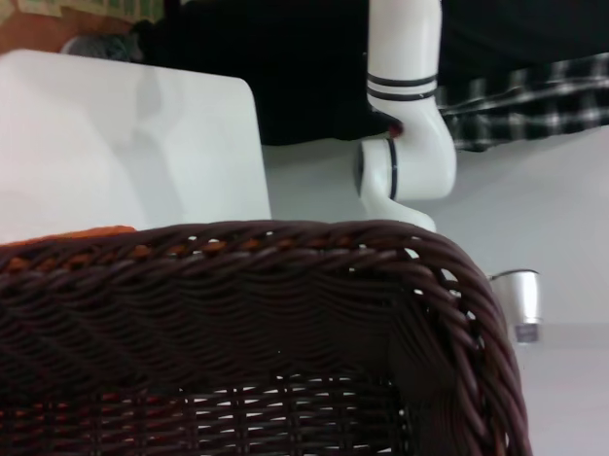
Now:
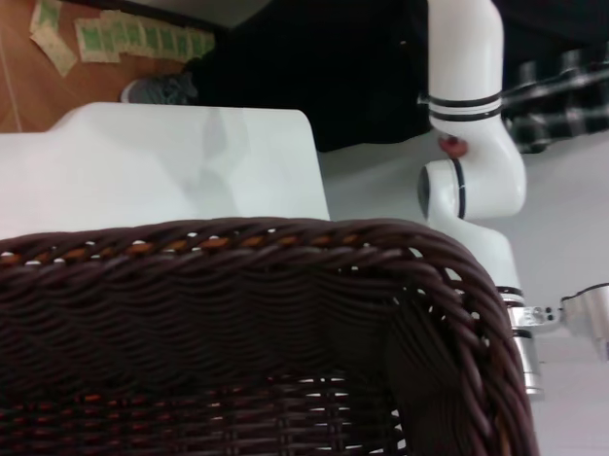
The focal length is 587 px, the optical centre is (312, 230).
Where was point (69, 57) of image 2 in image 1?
[6, 6]
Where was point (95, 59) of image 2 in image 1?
[34, 11]
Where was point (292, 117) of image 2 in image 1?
[235, 86]
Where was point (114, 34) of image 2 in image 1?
out of view
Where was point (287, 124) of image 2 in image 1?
[229, 93]
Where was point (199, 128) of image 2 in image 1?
[134, 87]
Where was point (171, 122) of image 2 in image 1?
[104, 77]
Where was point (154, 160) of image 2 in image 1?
[82, 116]
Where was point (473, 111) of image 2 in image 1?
[408, 91]
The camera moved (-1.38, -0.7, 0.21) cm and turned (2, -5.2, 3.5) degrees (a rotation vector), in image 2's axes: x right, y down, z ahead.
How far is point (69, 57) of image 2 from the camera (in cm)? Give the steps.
In image 1: (6, 6)
Lens distortion: small
Without the rotation = (6, 6) rotated by (-2, 5.2, -3.5) degrees = (62, 54)
Parallax in x = 62 - 69 = -7 px, too small to triangulate
Depth by eye ≈ 128.0 cm
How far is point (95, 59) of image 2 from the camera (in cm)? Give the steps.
In image 1: (34, 11)
Lens distortion: small
Without the rotation = (34, 11) rotated by (-2, 5.2, -3.5) degrees = (88, 57)
Parallax in x = 88 - 95 = -7 px, too small to triangulate
Depth by eye ≈ 134.0 cm
